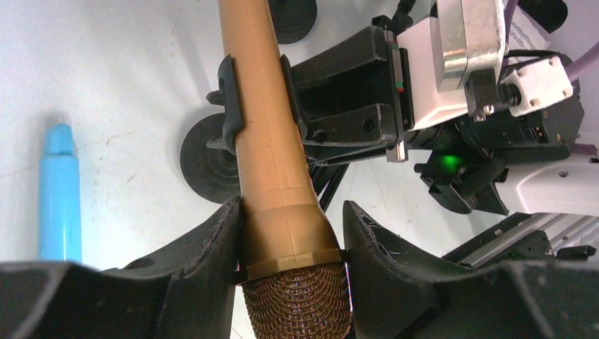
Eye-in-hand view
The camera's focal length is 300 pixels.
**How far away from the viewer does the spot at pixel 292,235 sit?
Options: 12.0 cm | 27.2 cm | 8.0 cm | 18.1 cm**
12.0 cm

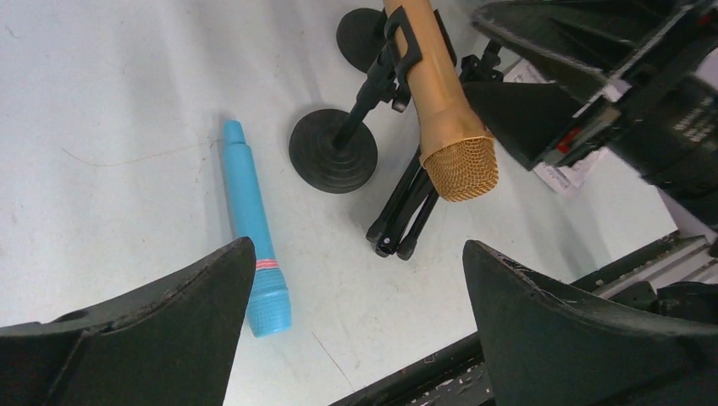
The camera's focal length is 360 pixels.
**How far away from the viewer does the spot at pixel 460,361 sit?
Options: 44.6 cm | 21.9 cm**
44.6 cm

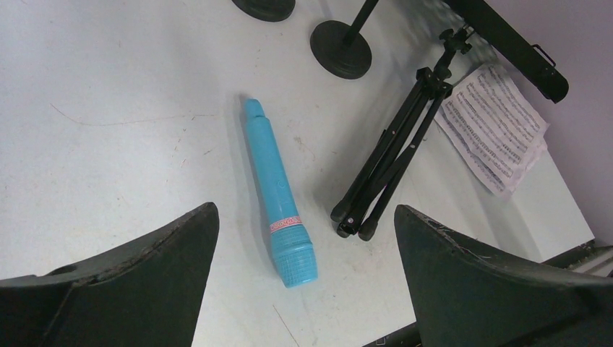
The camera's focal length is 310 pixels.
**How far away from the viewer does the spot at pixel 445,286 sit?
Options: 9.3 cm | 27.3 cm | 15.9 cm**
9.3 cm

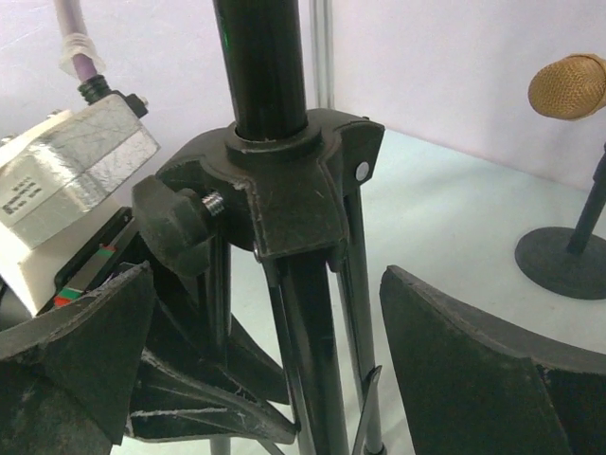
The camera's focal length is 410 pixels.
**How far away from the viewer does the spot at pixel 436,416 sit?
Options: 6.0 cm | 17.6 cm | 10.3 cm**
10.3 cm

